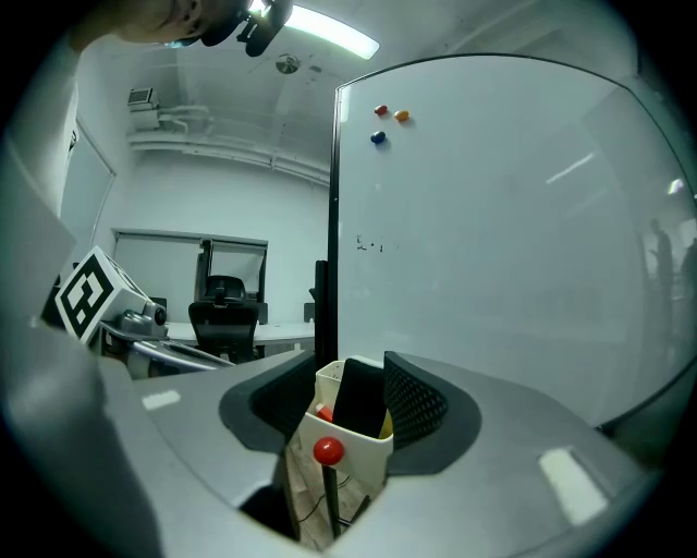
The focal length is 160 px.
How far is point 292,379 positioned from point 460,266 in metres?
0.21

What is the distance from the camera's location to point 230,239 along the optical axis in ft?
5.88

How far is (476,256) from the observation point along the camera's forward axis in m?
0.18

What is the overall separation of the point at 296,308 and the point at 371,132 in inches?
88.59

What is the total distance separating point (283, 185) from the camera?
2.08 meters

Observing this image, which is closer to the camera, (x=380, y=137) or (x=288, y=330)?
(x=380, y=137)

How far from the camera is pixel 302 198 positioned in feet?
7.31

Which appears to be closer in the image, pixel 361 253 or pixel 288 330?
pixel 361 253

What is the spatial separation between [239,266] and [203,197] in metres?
1.02

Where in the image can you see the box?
(355, 441)

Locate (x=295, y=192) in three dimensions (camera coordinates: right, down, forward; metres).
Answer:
(-0.777, -1.191, 2.170)

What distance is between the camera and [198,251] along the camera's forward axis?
1654 mm

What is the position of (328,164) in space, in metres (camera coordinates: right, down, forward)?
(-0.301, -1.578, 2.077)

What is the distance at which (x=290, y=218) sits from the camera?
215.9 centimetres

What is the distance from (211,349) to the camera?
975 millimetres

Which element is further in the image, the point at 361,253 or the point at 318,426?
the point at 361,253

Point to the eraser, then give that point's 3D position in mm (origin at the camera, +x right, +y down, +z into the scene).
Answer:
[359,397], at (10, 119, 138)

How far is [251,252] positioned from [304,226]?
2.711ft

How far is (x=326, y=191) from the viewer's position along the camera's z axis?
2409mm
